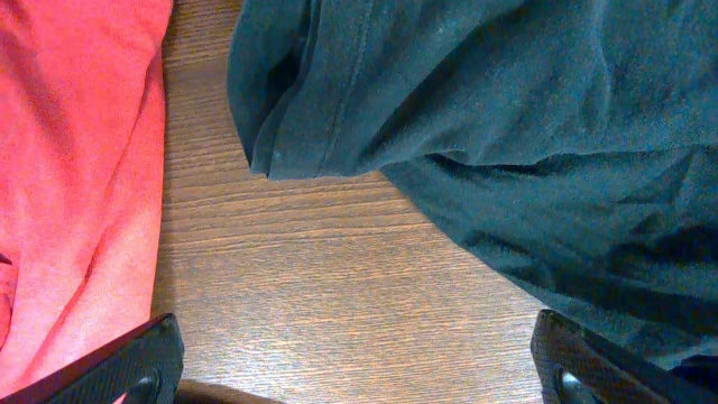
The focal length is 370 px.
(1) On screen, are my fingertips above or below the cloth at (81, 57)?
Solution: below
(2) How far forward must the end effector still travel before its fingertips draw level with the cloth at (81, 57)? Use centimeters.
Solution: 12.7
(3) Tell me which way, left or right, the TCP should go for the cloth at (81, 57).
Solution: left
